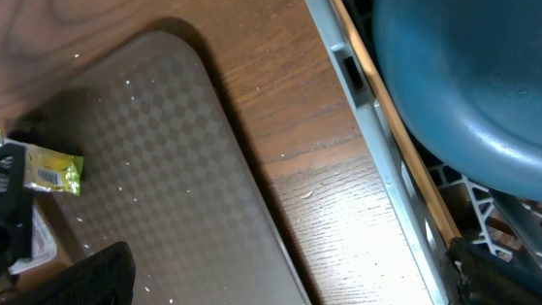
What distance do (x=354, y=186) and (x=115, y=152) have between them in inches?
10.06

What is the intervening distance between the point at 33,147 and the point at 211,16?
10.26 inches

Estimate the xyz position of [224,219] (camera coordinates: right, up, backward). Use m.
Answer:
(-0.047, -0.068, -0.324)

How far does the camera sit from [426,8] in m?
0.136

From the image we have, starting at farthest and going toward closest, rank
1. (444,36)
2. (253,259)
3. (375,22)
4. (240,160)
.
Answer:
(253,259)
(240,160)
(375,22)
(444,36)

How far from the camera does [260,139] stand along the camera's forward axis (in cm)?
28.7

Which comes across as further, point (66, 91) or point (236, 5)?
point (66, 91)

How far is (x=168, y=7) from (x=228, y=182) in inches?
6.58

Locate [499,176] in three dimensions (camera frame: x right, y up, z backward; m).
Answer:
(0.112, -0.012, -0.148)

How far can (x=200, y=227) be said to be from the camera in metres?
0.338

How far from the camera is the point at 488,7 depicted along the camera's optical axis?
124 mm

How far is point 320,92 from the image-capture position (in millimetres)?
256

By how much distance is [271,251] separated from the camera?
1.036 ft

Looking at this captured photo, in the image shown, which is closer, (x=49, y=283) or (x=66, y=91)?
(x=49, y=283)

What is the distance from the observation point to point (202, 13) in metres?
0.272

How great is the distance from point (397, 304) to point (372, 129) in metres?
0.217

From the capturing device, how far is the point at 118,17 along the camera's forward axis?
0.302m

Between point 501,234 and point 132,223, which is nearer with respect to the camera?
point 501,234

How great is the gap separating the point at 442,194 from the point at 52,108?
408 millimetres

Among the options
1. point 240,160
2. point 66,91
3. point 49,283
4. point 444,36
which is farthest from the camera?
point 66,91

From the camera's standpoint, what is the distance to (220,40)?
27.3 cm

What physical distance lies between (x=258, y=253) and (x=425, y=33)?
254mm

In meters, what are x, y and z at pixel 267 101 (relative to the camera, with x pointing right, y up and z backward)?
(-0.003, 0.044, -0.274)
